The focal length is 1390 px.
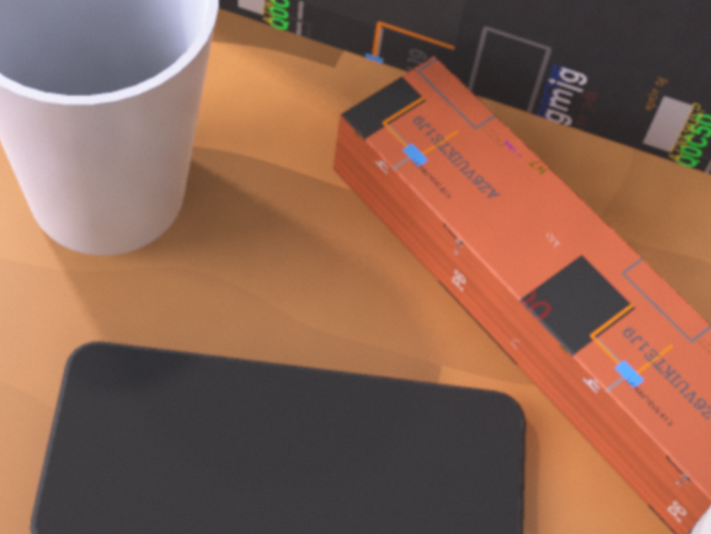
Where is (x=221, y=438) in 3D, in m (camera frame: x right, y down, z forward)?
(-0.044, 0.056, 0.455)

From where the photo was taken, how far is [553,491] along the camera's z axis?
18.32 inches

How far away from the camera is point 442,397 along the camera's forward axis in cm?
46.9

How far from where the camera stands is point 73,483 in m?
0.443

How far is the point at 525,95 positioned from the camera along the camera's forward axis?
0.533 meters

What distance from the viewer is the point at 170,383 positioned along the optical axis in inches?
18.24

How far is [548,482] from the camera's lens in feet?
1.532

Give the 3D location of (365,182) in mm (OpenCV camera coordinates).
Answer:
(4, -30, 504)

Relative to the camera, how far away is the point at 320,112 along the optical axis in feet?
1.752

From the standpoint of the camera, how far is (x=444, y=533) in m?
0.446

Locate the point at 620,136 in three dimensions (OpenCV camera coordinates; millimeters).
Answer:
(101, -50, 534)

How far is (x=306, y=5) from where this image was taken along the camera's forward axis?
53.4 centimetres
